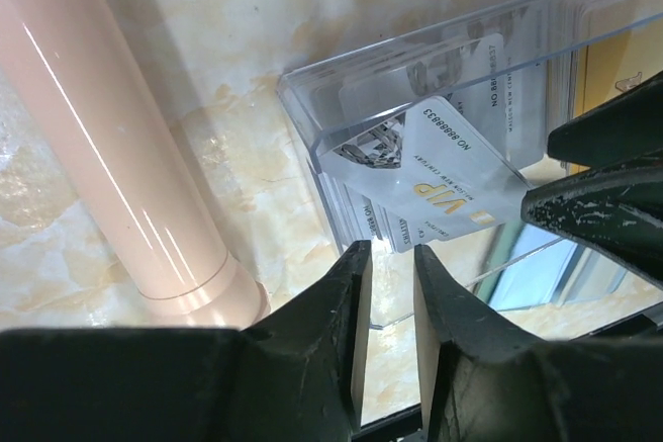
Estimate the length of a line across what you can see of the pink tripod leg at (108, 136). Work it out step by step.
Physical size ≈ 3.3 cm
Edges: (62, 166), (157, 106)
Size in the image = sqrt((157 - 62)^2 + (166 - 106)^2) = 112 px
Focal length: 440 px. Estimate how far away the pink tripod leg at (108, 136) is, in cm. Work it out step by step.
Distance from the camera = focal length * physical size / size in the image = 440 * 3.3 / 112 = 13.0 cm
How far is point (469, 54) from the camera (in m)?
0.166
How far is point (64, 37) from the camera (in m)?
0.117
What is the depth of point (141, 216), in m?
0.144
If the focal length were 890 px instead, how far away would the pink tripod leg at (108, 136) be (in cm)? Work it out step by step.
Distance from the camera = focal length * physical size / size in the image = 890 * 3.3 / 112 = 26.2 cm
